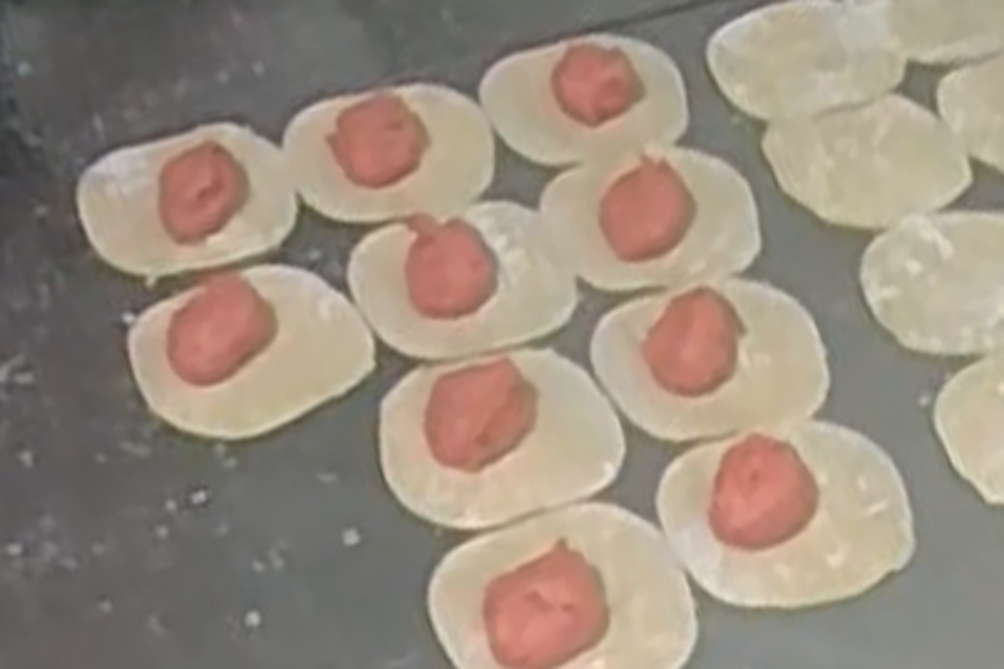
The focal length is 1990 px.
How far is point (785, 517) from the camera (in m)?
0.65
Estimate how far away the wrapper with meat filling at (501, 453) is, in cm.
67.8
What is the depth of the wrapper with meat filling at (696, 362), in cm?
70.9
